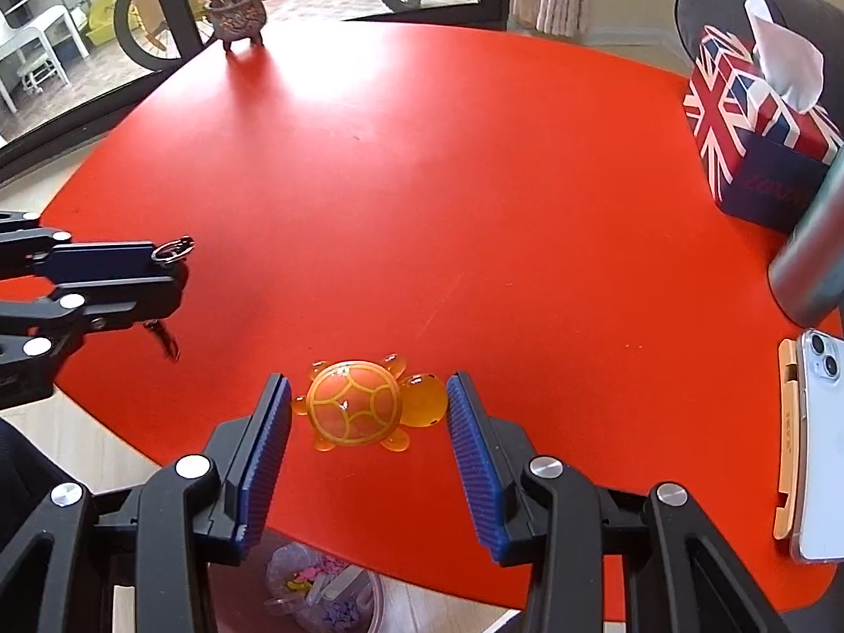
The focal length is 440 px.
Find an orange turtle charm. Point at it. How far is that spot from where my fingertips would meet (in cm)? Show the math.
Where the fingertips would meet: pixel (369, 397), depth ≈ 12.9 cm
Orange turtle charm: pixel (356, 401), depth ≈ 11.3 cm
Ahead = object depth - fingertip depth = 11.3 - 12.9 = -1.6 cm
Right of the fingertips ≈ -0.4 cm
Down from the fingertips ≈ -0.3 cm
Distance = sqrt(ahead^2 + right^2 + down^2) = sqrt((-1.6)^2 + (-0.4)^2 + (-0.3)^2) = 1.7 cm
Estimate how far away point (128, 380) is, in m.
0.246
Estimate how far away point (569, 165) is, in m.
0.304
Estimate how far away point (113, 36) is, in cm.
218.5
